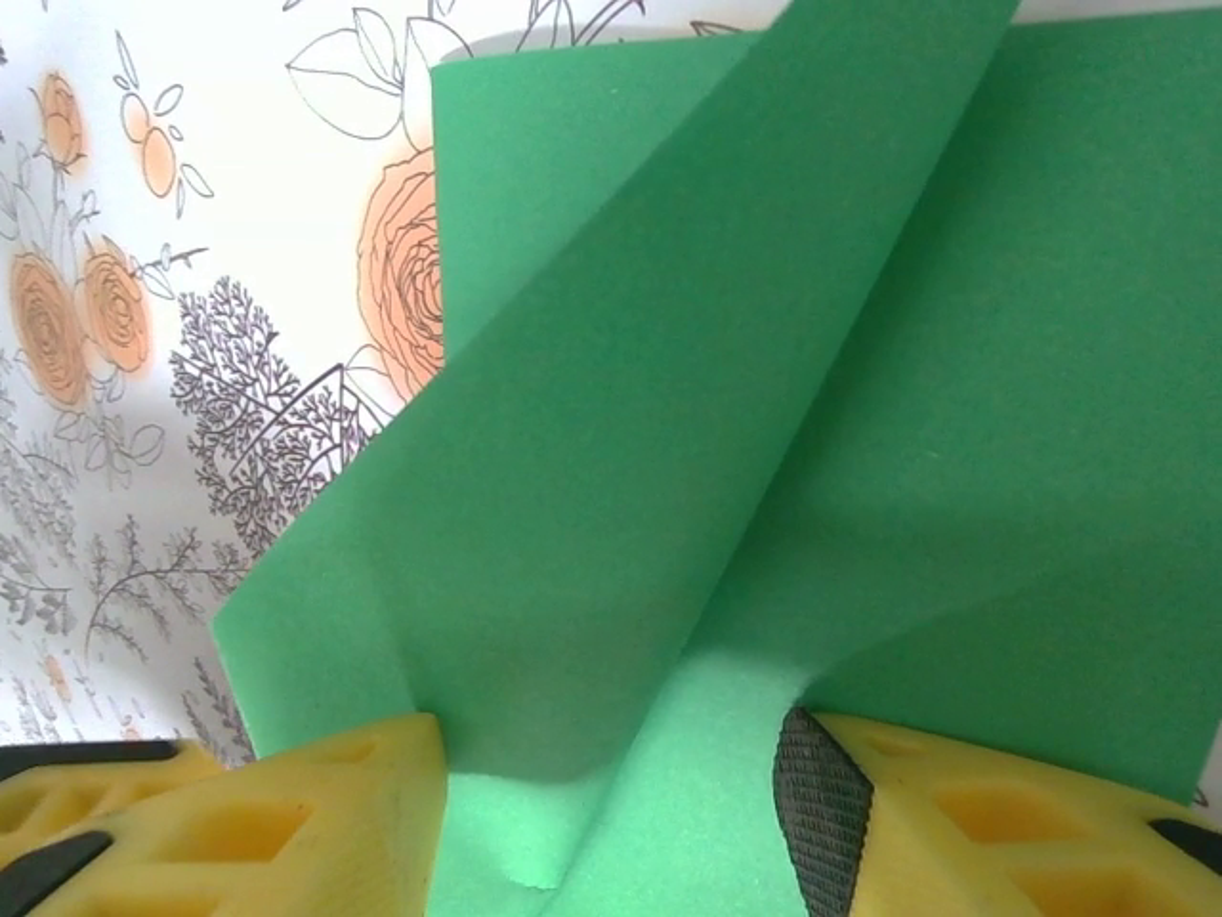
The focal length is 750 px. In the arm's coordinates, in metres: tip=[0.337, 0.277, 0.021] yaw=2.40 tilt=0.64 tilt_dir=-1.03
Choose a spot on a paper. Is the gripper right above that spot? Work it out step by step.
Paper: pixel (995, 495)
Where the gripper would land: (627, 740)
Error right in the picture ≈ 0.037 m
Error up in the picture ≈ 0.037 m
Picture right, in the arm's axes = (cos(yaw), sin(yaw)) = (cos(2.40), sin(2.40)) = (-0.737, 0.675)
Picture up, in the arm's axes = (-sin(yaw), cos(yaw)) = (-0.675, -0.737)
Move = error right × picture right + error up × picture up = 0.037 × (-0.737, 0.675) + 0.037 × (-0.675, -0.737) = (-0.052, -0.002) m
New position = tip + move = (0.337, 0.277) + (-0.052, -0.002) = (0.285, 0.275) m
Length of the move = √((-0.052)² + (-0.002)²) = 0.052 m
Lined up (within 0.02 m)? 0.052 ≥ 0.02, so no
